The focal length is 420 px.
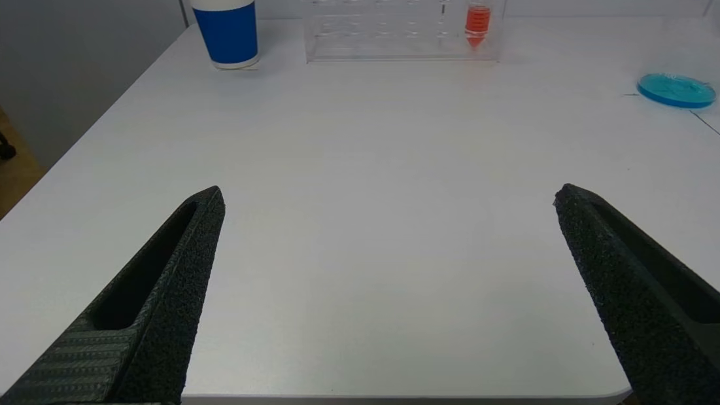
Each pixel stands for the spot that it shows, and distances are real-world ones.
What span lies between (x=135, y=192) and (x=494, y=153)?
295 millimetres

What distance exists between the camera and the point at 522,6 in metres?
0.642

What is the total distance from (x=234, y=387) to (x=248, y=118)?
279 mm

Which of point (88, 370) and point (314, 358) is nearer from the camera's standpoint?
point (88, 370)

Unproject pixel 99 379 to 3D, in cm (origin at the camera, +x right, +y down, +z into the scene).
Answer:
(-4.0, 2.7, 6.4)

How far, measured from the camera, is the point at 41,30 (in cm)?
73.6

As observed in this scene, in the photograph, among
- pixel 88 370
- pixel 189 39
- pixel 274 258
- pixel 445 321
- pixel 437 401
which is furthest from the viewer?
pixel 189 39

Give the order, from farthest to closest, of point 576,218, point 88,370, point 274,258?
point 274,258 > point 576,218 > point 88,370

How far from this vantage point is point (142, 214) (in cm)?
31.2

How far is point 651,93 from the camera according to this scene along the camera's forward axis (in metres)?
0.422

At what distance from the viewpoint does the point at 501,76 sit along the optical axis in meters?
0.479

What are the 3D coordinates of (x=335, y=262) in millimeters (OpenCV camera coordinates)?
(-15, 38, 272)

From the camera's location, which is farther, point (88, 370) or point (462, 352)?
point (462, 352)

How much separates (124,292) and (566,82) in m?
0.492

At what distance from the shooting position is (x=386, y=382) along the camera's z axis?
0.209 metres

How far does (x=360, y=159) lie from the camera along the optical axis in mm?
360

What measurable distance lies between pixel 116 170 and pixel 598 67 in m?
0.520

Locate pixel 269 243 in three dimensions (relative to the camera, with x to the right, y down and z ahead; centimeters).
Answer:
(-6.1, 2.8, 28.6)

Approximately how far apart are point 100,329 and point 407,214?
24.2 centimetres

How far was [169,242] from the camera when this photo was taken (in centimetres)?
9.7

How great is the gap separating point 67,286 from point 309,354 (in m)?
0.164

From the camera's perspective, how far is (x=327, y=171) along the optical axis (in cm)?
34.8
